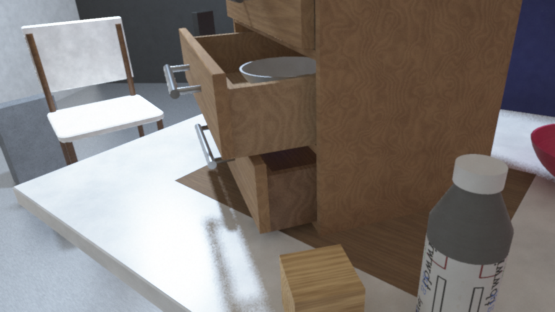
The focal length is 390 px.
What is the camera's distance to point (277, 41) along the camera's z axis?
1.485 feet

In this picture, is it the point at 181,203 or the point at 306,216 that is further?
the point at 181,203

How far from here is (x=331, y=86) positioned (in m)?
0.357

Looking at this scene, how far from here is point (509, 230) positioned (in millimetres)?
249

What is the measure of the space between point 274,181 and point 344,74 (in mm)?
126

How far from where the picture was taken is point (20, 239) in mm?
1729

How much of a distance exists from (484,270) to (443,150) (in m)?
0.201

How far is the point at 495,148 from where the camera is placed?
599 millimetres

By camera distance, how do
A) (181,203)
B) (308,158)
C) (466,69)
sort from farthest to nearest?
(308,158) → (181,203) → (466,69)

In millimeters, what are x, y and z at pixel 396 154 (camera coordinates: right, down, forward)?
(125, -2, 411)

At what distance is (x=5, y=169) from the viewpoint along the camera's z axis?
239.2 cm

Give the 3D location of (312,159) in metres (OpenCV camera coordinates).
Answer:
(0.051, 0.005, 0.568)

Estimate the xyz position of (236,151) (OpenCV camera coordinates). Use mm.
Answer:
(-39, -4, 371)

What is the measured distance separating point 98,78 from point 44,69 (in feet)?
0.750

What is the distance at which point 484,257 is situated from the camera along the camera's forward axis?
0.247 metres

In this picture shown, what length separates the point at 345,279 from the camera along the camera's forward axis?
0.956 ft

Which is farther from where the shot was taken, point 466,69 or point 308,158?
point 308,158

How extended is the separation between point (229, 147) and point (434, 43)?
21.8 centimetres

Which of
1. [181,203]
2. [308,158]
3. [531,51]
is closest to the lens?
[181,203]

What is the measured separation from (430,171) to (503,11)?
0.175 m

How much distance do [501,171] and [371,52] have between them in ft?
0.538

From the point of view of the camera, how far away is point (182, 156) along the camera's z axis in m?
0.630
